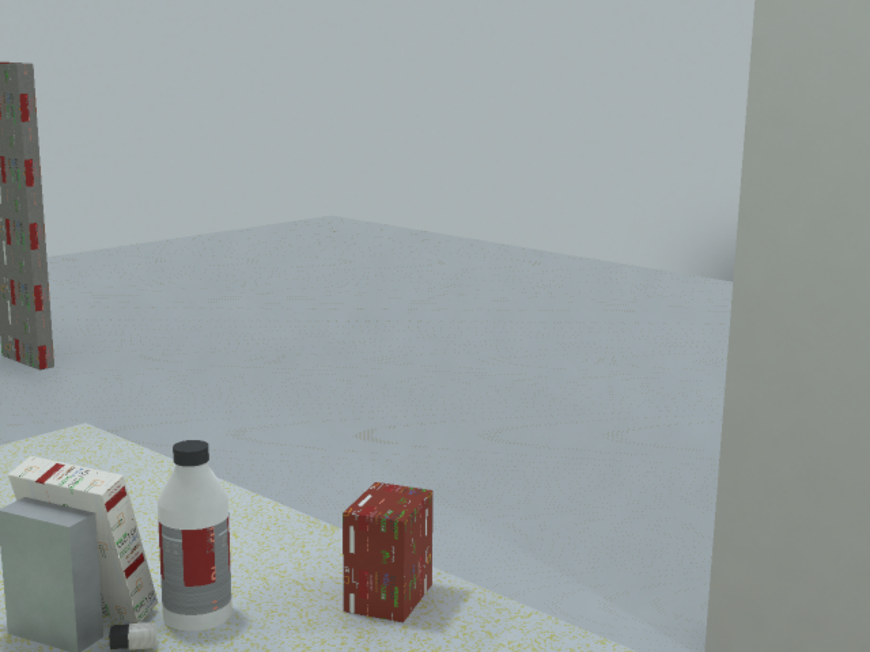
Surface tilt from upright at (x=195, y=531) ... 0 deg
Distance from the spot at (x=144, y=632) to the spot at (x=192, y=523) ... 9.6 centimetres
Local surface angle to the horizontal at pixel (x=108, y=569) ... 75 deg
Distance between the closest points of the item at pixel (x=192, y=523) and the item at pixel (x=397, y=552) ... 9.8 centimetres
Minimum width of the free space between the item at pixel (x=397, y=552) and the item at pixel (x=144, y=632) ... 16.2 centimetres
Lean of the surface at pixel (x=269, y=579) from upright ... 90 deg
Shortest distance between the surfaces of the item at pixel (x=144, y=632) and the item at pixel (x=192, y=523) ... 2.1 centimetres
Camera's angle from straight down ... 76 deg
